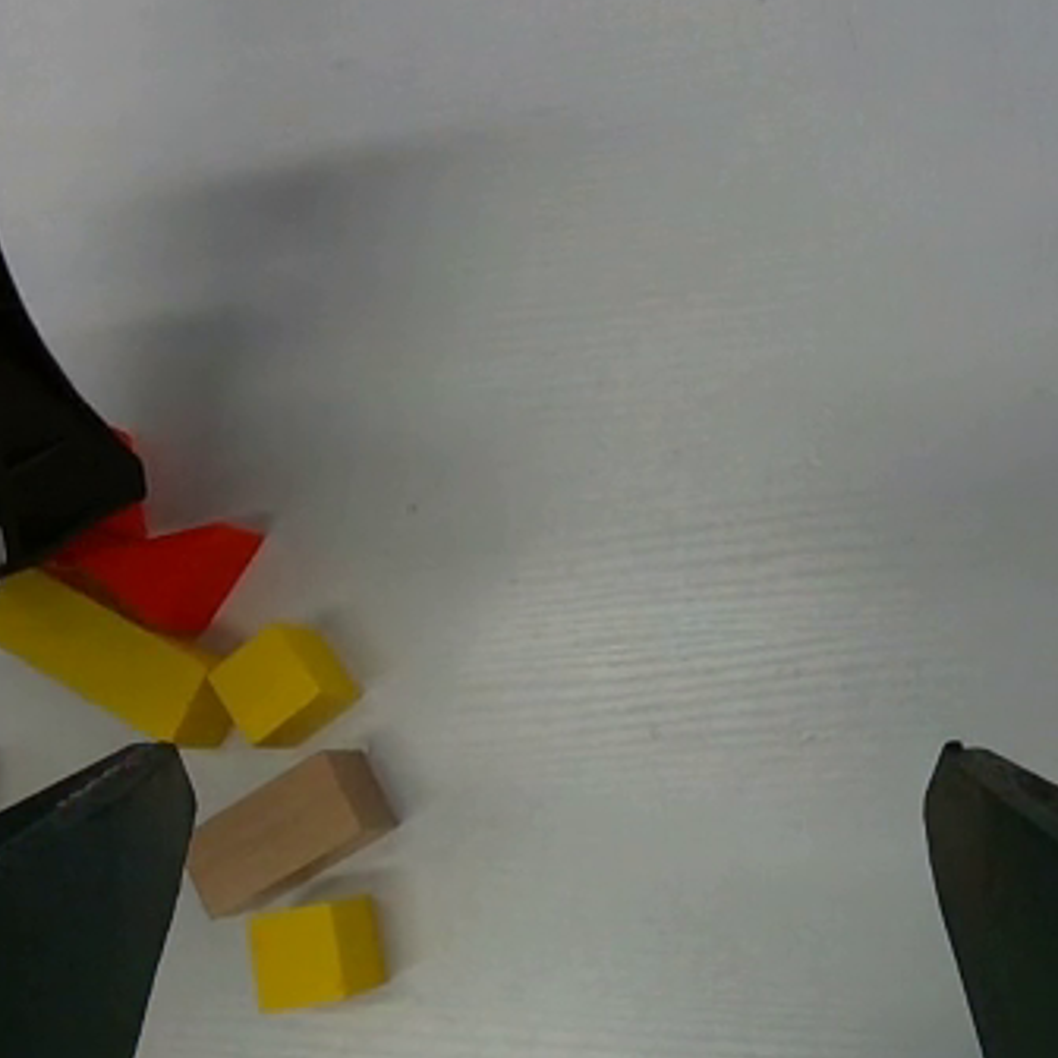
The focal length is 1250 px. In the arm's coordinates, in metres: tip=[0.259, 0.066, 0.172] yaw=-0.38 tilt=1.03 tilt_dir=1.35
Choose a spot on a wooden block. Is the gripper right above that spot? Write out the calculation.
Wooden block: at (319, 810)
Spot straight below the gripper: (742, 780)
Offset right in the image ~ -0.105 m
Offset up in the image ~ -0.007 m
Image right, in the arm's axes = (cos(yaw), sin(yaw)) = (cos(-0.38), sin(-0.38)) = (0.929, -0.371)
Image up, in the arm's axes = (-sin(yaw), cos(yaw)) = (0.371, 0.929)
Move = offset right * image right + offset up * image up = -0.105 * (0.929, -0.371) + (-0.007) * (0.371, 0.929) = (-0.100, 0.032) m
Goal = tip + move = (0.259, 0.066) + (-0.100, 0.032) = (0.159, 0.098) m
Length of the move = sqrt((-0.100)**2 + 0.032**2) = 0.105 m
Lined up (within 0.02 m)? 0.105 >= 0.02, so no
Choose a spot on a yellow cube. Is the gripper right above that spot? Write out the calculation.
Yellow cube: at (319, 952)
Spot straight below the gripper: (742, 780)
Offset right in the image ~ -0.105 m
Offset up in the image ~ -0.043 m
Image right, in the arm's axes = (cos(yaw), sin(yaw)) = (cos(-0.38), sin(-0.38)) = (0.929, -0.371)
Image up, in the arm's axes = (-sin(yaw), cos(yaw)) = (0.371, 0.929)
Move = offset right * image right + offset up * image up = -0.105 * (0.929, -0.371) + (-0.043) * (0.371, 0.929) = (-0.113, -0.001) m
Goal = tip + move = (0.259, 0.066) + (-0.113, -0.001) = (0.146, 0.065) m
Length of the move = sqrt((-0.113)**2 + (-0.001)**2) = 0.113 m
Lined up (within 0.02 m)? 0.113 >= 0.02, so no
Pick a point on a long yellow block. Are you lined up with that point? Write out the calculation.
Long yellow block: at (108, 659)
Spot straight below the gripper: (742, 780)
Offset right in the image ~ -0.170 m
Offset up in the image ~ 0.034 m
Image right, in the arm's axes = (cos(yaw), sin(yaw)) = (cos(-0.38), sin(-0.38)) = (0.929, -0.371)
Image up, in the arm's axes = (-sin(yaw), cos(yaw)) = (0.371, 0.929)
Move = offset right * image right + offset up * image up = -0.170 * (0.929, -0.371) + 0.034 * (0.371, 0.929) = (-0.145, 0.095) m
Goal = tip + move = (0.259, 0.066) + (-0.145, 0.095) = (0.114, 0.161) m
Length of the move = sqrt((-0.145)**2 + 0.095**2) = 0.173 m
Lined up (within 0.02 m)? 0.173 >= 0.02, so no
